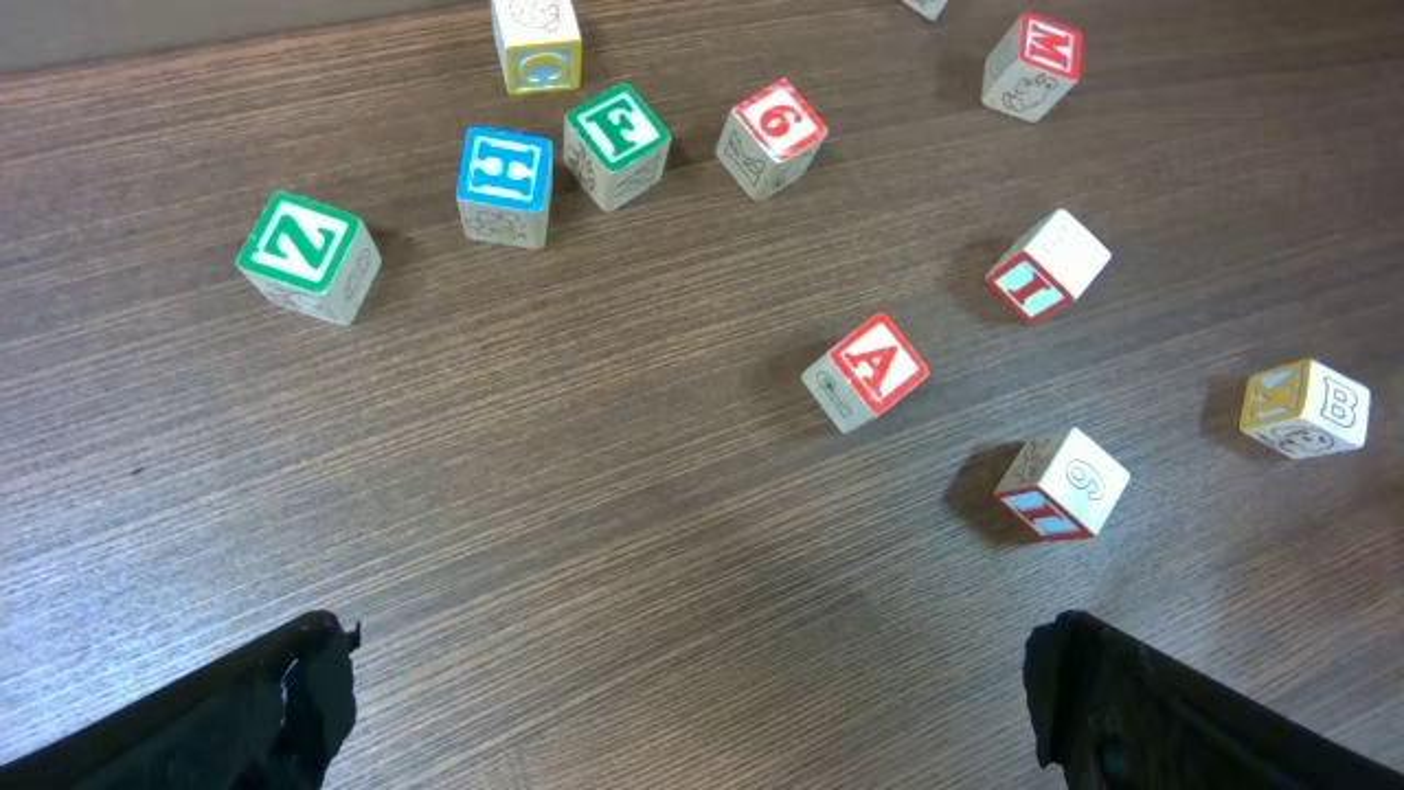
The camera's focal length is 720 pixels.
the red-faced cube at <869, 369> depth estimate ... 10.0 inches
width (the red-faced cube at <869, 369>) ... 1.6 inches
